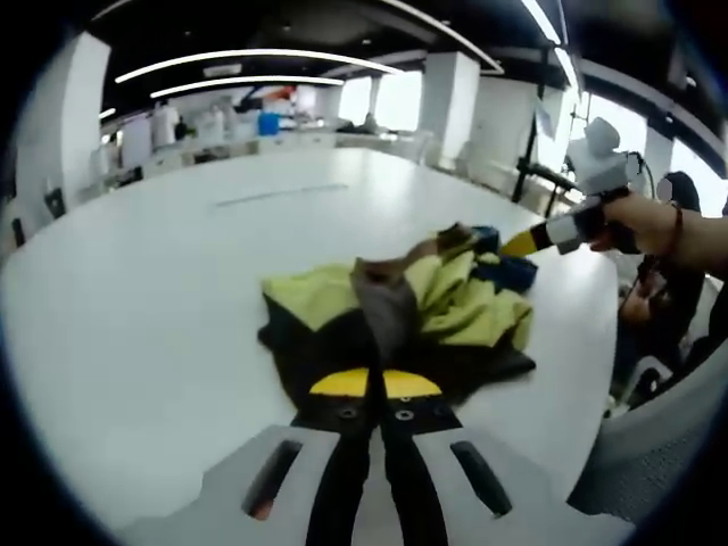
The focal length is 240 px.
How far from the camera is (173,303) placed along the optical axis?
164 millimetres

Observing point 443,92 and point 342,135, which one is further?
point 443,92

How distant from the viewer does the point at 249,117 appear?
5.691 feet

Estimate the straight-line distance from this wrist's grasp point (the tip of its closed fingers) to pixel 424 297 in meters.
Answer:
0.06

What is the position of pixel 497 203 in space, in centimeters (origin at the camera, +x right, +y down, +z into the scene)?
(34.7, -18.3, 59.2)

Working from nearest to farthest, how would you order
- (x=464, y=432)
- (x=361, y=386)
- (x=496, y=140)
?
(x=464, y=432)
(x=361, y=386)
(x=496, y=140)

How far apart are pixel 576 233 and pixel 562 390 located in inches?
5.71

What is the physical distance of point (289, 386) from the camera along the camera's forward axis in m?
0.12

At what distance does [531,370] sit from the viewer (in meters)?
0.15

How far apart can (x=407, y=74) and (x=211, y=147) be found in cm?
445.4

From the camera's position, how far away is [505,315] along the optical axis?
166 mm

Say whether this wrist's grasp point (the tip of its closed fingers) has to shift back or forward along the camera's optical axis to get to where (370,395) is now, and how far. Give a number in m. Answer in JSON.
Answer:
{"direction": "back", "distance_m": 0.033}

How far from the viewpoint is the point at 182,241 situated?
0.25 meters

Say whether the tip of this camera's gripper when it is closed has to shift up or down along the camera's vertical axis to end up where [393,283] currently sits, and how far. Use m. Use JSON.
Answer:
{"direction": "up", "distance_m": 0.041}

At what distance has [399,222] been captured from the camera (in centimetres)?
36.6

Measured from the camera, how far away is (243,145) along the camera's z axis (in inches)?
72.82

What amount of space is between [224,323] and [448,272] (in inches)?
7.27

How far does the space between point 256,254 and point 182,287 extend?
0.09 metres

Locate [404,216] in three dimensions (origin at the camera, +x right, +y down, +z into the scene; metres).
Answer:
(0.052, -0.086, 0.390)

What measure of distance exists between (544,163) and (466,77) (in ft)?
12.83

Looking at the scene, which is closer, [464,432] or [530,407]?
[464,432]

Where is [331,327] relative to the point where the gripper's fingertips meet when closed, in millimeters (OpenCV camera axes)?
(-22, -16, 14)

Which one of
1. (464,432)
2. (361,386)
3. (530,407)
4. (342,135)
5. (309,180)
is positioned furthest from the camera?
(342,135)

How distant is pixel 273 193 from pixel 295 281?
0.31 meters

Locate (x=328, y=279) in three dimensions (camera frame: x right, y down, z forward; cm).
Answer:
(-3.8, 0.9, 20.2)

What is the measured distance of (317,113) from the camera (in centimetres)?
512.6

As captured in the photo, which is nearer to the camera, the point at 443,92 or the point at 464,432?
the point at 464,432
